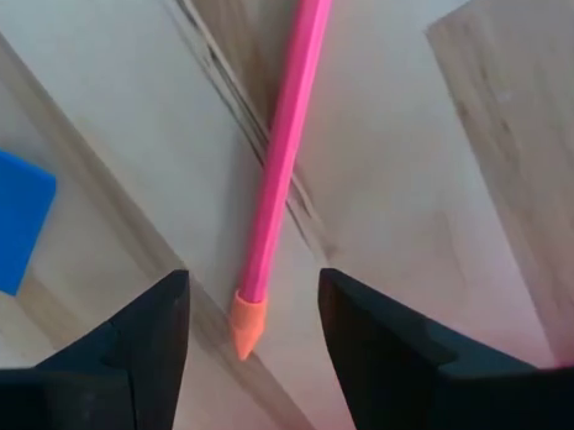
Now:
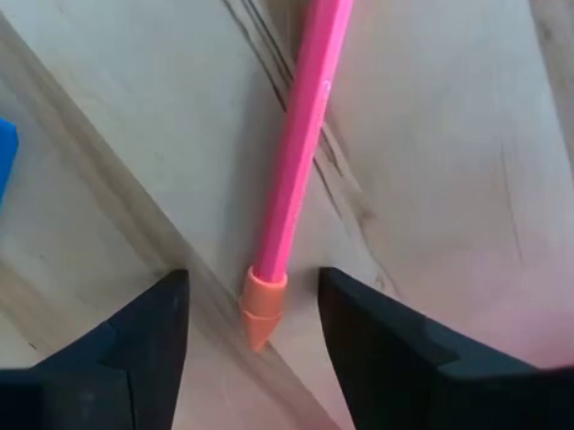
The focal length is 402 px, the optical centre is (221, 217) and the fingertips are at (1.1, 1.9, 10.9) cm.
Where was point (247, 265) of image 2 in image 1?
[235, 288]
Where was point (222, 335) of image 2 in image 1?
[215, 345]
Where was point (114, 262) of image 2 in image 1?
[127, 285]
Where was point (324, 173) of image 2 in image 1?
[296, 215]
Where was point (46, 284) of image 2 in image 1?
[71, 301]
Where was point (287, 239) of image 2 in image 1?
[266, 263]
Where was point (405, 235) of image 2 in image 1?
[364, 265]
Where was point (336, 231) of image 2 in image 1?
[308, 261]
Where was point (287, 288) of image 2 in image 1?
[267, 308]
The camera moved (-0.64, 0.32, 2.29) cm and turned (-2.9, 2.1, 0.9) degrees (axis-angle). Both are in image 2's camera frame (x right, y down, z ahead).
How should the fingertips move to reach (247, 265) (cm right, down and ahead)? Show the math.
Match in image 1: (235, 288)
Lens distortion: small
With the camera's turn undone = (235, 288) rotated by (2.9, -2.1, -0.9) degrees = (221, 267)
Disparity in x = 221 − 247 = -26 px
Pixels from centre = 221 − 221 = 0 px
Depth = (focal length × move right − pixels from centre × move ahead) / disparity = (402 × (-0.64) − 0 × 2.29) / (-26) = (-257.28 − 0) / (-26) = -257.28 / (-26) = 9.9 cm
Right of the camera = (x − centre x) × depth / focal length = (247 − 221) × 9.9 / 402 = 0.6 cm
Down from the camera = (y − centre y) × depth / focal length = (265 − 217) × 9.9 / 402 = 1.2 cm
Offset = (right, down, depth) − fingertips = (0.6, 1.2, 9.9) − (1.1, 1.9, 10.9) = (-0.5, -0.7, -1.0) cm
Would closing now pinch that exact spot? maybe
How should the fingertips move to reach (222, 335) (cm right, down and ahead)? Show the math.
Match in image 1: (215, 345)
Lens distortion: small
With the camera's turn undone = (215, 345) rotated by (2.9, -2.1, -0.9) degrees = (202, 323)
Disparity in x = 202 − 222 = -20 px
Pixels from centre = 202 − 221 = -19 px
Depth = (focal length × move right − pixels from centre × move ahead) / disparity = (402 × (-0.64) − (-19) × 2.29) / (-20) = (-257.28 − (-43.51)) / (-20) = -213.77 / (-20) = 10.7 cm
Right of the camera = (x − centre x) × depth / focal length = (222 − 221) × 10.7 / 402 = 0.0 cm
Down from the camera = (y − centre y) × depth / focal length = (335 − 217) × 10.7 / 402 = 3.1 cm
Offset = (right, down, depth) − fingertips = (0.0, 3.1, 10.7) − (1.1, 1.9, 10.9) = (-1.1, 1.2, -0.2) cm
Would closing now pinch that exact spot? maybe
